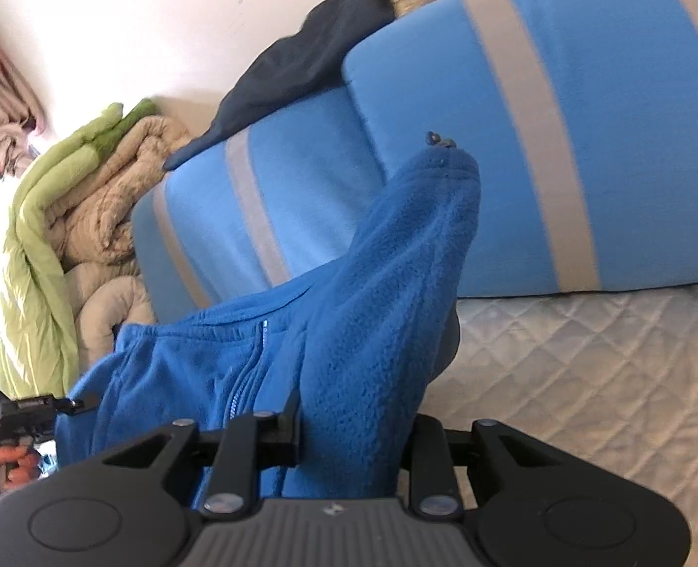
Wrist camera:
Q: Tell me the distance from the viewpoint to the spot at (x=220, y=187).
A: 0.518 m
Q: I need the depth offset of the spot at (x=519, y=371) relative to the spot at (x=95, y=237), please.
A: -0.334 m
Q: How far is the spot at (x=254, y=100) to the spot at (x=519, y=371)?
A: 0.469 m
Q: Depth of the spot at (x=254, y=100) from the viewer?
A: 0.454 m
